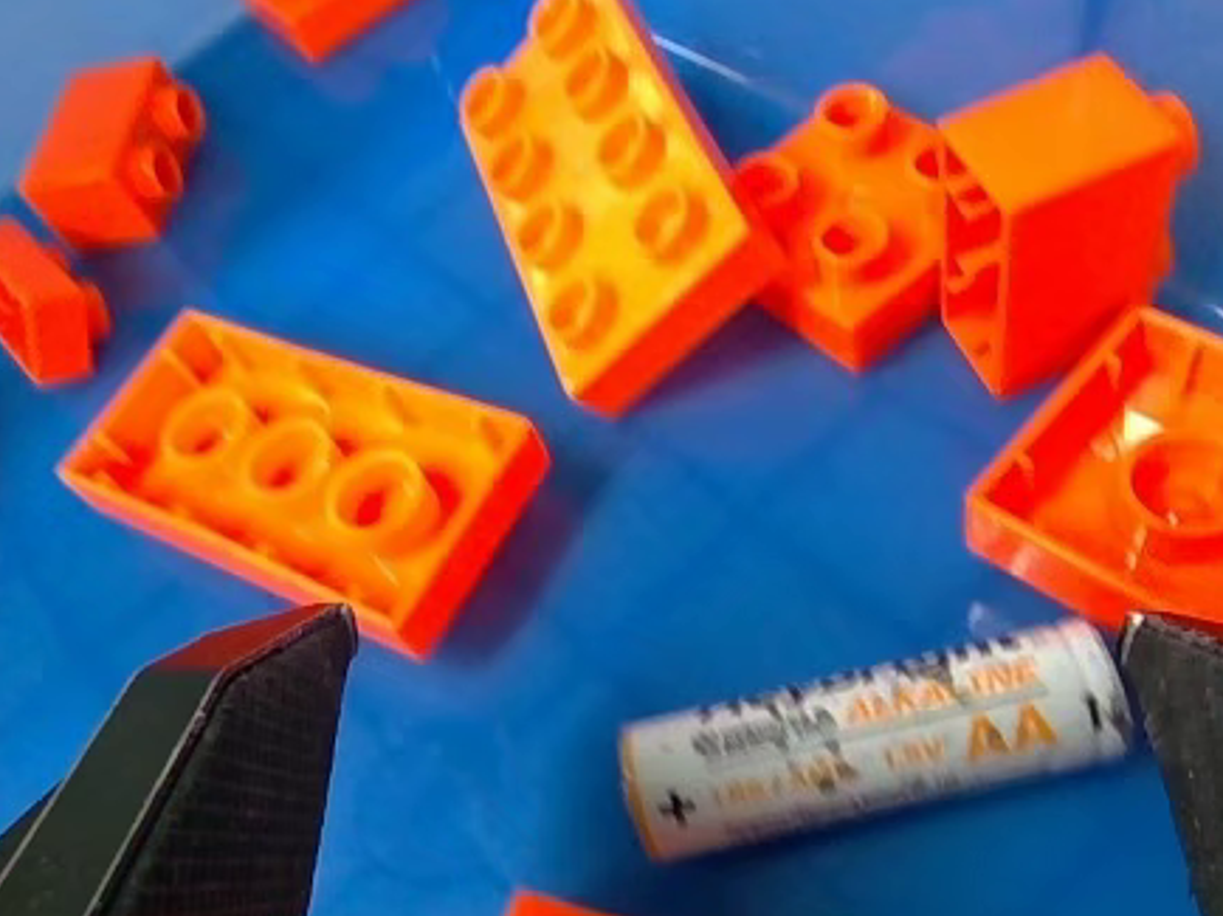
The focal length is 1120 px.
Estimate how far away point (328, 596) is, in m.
0.132
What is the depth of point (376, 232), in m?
0.182
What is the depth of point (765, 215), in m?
0.143
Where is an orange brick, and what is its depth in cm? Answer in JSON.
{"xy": [635, 252], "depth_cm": 14.1}
